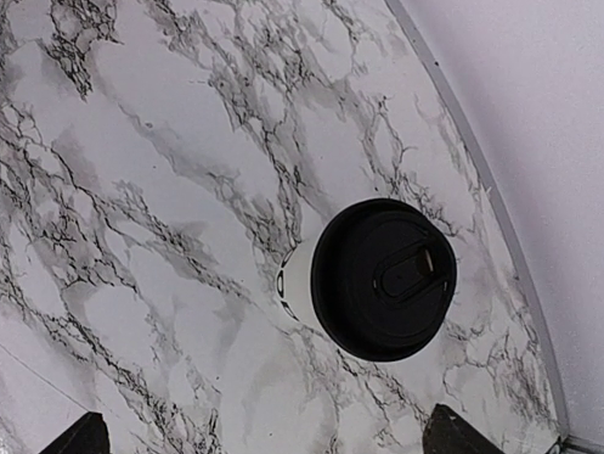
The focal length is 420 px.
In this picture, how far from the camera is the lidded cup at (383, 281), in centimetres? 21.0
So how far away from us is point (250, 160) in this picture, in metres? 0.322
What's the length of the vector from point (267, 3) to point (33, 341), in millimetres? 345
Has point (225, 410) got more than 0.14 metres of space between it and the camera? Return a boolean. true
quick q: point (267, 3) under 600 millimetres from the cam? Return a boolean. true
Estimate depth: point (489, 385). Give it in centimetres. 38.6
